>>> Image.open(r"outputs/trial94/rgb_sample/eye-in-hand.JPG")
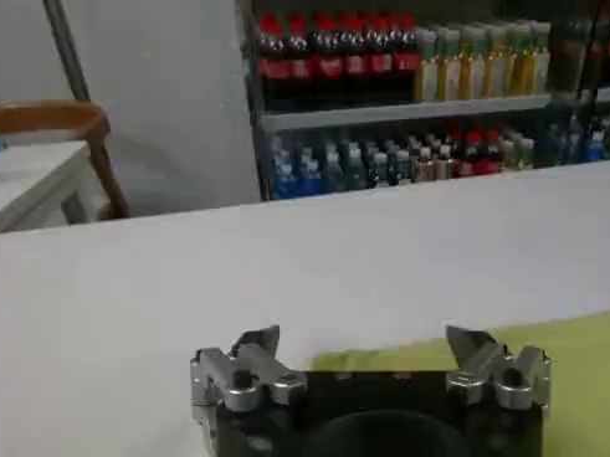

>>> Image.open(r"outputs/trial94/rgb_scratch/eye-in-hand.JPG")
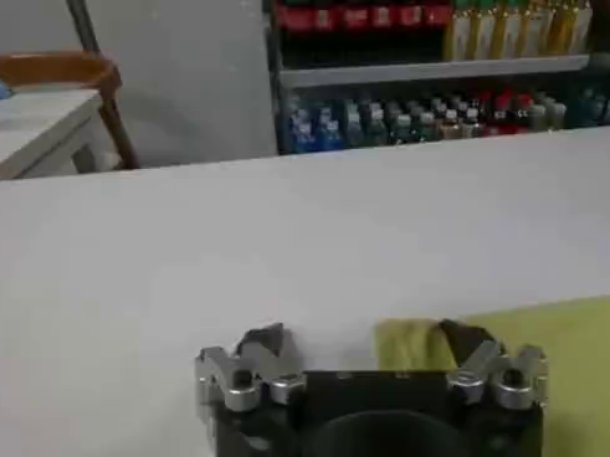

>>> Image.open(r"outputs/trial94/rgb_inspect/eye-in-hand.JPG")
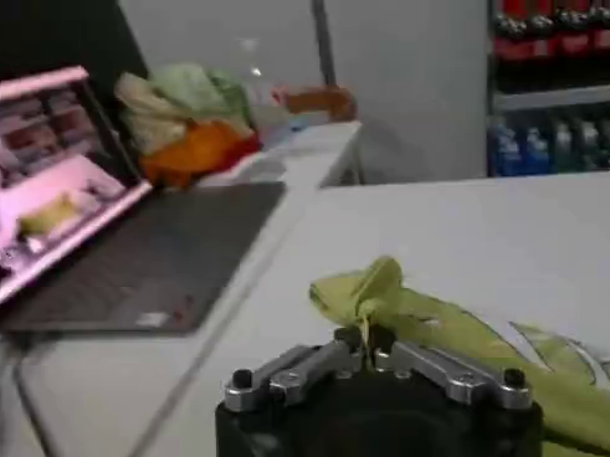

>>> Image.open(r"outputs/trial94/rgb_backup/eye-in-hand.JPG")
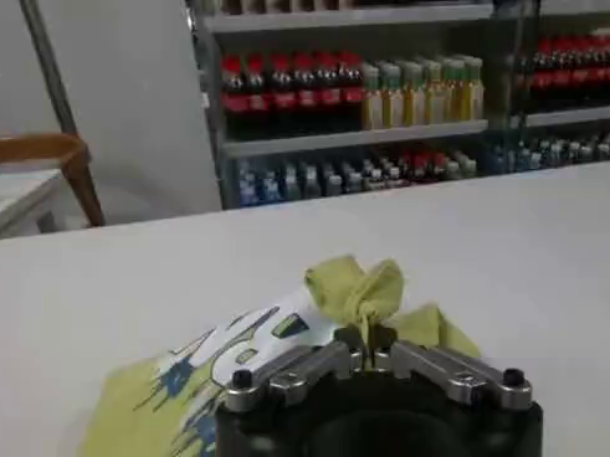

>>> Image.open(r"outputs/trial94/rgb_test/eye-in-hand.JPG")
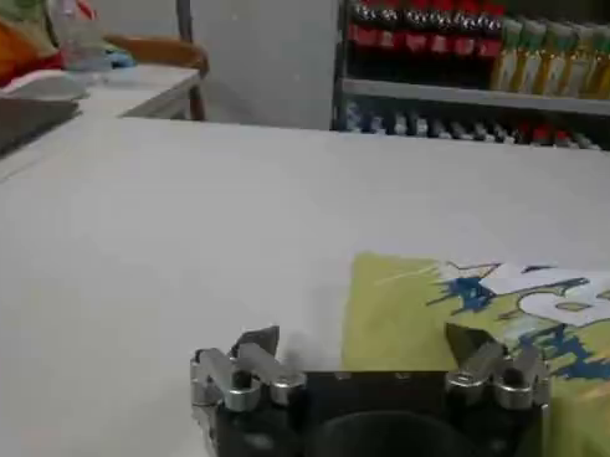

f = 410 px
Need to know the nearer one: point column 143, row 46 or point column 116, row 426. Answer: Point column 116, row 426, I think.
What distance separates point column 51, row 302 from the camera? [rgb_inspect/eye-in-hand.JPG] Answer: Roughly 49.9 cm from the viewpoint.
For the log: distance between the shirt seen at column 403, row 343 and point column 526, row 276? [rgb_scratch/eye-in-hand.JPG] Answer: It comes to 10.4 cm.
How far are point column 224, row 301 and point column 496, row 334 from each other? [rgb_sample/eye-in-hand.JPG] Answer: roughly 20.4 cm
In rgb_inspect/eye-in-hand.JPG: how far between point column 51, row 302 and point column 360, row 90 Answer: The distance is about 161.6 cm.
